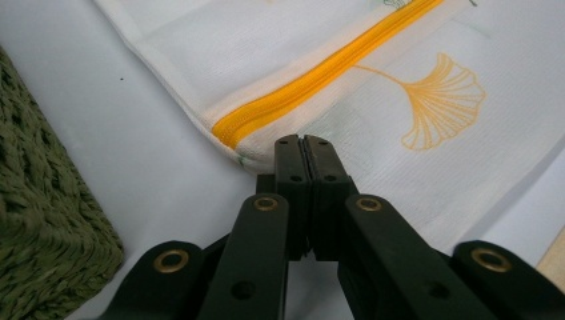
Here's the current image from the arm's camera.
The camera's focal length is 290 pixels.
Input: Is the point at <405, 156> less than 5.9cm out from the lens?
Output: Nope.
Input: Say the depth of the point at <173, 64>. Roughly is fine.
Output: About 14cm from the camera.
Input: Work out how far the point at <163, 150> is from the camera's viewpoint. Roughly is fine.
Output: It's 12cm away.
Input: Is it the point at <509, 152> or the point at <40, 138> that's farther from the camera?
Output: The point at <509, 152> is the more distant one.
